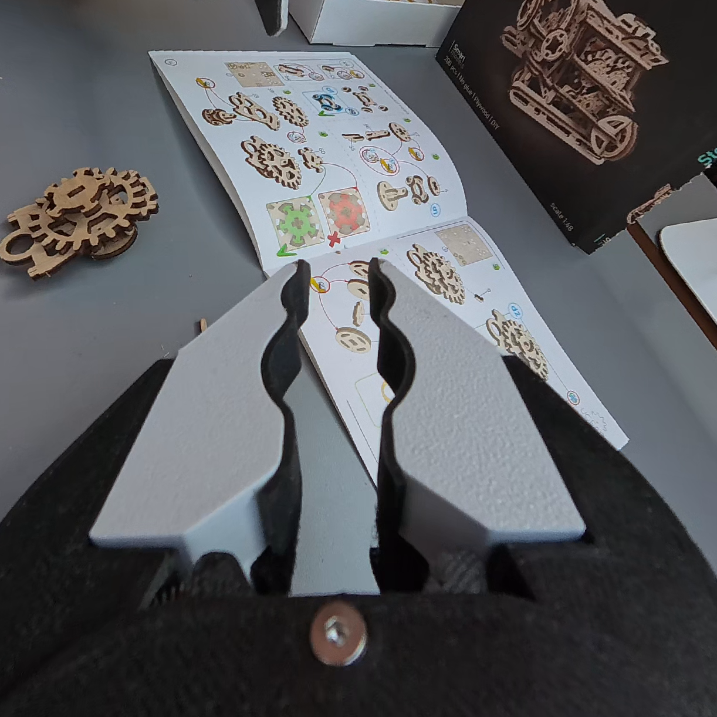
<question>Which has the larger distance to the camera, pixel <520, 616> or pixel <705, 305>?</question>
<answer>Pixel <705, 305></answer>
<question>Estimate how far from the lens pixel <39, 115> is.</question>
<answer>20.2 cm</answer>
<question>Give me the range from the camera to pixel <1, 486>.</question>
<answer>15.0 cm</answer>
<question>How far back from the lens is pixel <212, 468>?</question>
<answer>7.4 cm</answer>
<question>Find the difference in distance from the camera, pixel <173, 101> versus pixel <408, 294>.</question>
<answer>12.2 cm</answer>
